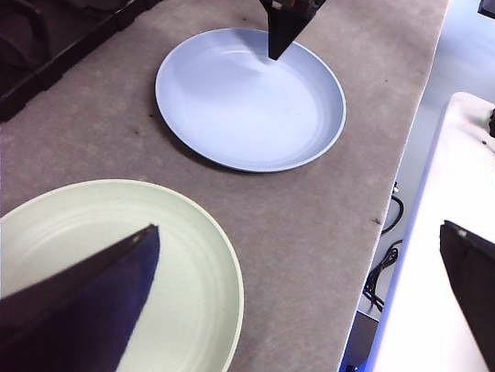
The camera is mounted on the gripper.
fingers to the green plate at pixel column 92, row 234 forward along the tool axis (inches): 7.4
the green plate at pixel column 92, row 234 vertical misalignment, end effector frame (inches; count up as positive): -4.3
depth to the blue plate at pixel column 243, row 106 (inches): 17.9
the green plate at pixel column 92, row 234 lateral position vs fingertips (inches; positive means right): -6.6
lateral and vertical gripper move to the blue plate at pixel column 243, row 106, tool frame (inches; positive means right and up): (-2.5, -1.6)
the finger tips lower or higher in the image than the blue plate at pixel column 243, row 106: lower
